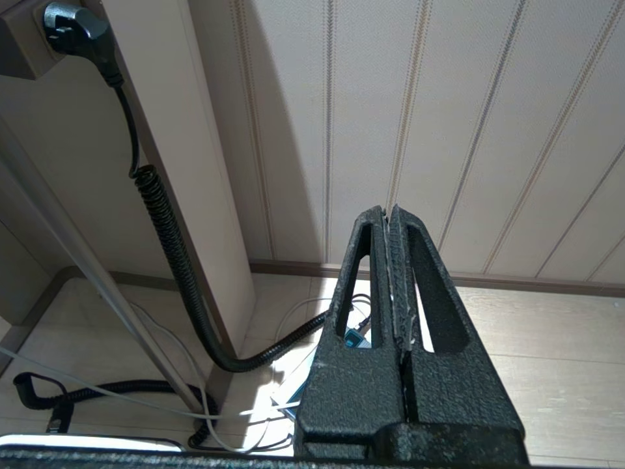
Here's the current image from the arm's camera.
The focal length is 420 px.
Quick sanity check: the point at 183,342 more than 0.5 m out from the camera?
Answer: Yes.
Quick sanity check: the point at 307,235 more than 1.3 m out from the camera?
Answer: No.
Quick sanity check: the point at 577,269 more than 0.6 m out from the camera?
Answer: Yes.
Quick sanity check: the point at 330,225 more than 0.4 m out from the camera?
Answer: Yes.
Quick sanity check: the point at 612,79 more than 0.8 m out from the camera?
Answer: No.
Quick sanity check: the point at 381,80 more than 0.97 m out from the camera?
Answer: No.
